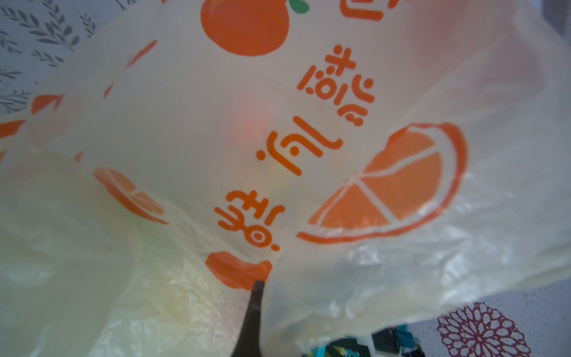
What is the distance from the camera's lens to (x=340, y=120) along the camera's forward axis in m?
0.128

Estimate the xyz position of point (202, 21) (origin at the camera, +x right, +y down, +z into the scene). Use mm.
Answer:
(-44, -95, 130)

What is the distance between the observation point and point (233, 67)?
13.3 centimetres

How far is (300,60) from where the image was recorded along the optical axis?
131 mm

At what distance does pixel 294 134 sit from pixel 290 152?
12 mm

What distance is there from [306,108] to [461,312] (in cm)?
83.4

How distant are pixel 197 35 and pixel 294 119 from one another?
3.18 inches

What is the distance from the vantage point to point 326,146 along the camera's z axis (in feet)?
0.419

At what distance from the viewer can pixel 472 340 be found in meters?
0.565

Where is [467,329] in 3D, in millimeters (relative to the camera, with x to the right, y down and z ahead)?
(570, 411, 579)

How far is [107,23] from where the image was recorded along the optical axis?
0.594 feet

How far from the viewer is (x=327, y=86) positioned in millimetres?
129

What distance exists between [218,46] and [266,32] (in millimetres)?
33

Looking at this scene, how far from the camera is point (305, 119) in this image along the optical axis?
0.130 metres

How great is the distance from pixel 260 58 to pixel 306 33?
3.3 centimetres

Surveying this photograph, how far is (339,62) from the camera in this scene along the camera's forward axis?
0.417ft

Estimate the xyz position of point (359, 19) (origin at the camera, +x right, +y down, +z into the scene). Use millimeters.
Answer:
(57, -94, 128)
